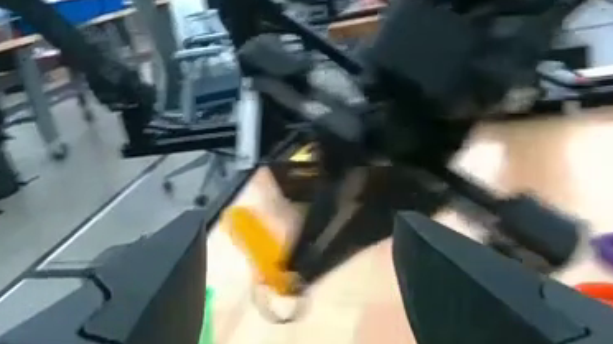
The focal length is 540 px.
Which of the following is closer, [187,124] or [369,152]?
[369,152]

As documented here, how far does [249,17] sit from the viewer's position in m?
0.774

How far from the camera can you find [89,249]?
2587mm

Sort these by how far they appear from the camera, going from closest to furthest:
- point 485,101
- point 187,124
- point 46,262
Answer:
point 485,101 < point 187,124 < point 46,262

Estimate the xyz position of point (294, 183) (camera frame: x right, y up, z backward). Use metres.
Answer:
(-0.016, -0.012, -0.609)

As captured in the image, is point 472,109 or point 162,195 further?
point 162,195

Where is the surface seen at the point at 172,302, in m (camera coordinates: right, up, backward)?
(-0.019, -0.019, -0.076)

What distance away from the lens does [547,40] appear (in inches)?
9.65

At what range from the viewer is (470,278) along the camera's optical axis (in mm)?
80

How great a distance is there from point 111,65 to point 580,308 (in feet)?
2.857

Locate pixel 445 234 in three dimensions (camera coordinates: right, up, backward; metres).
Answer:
(0.024, -0.011, -0.095)

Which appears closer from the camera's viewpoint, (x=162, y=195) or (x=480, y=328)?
(x=480, y=328)

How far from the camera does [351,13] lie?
2.166 meters

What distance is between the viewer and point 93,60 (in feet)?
2.686

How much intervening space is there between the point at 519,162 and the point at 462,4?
1.344 feet

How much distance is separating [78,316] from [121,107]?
879 millimetres

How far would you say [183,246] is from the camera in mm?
86

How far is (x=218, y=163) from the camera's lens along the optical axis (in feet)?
10.673

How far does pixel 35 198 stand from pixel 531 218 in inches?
147.62

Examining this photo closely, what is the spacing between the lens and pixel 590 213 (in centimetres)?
48.8

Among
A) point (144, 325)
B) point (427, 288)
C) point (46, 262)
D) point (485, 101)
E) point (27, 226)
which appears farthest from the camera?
point (27, 226)

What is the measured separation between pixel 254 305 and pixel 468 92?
279mm
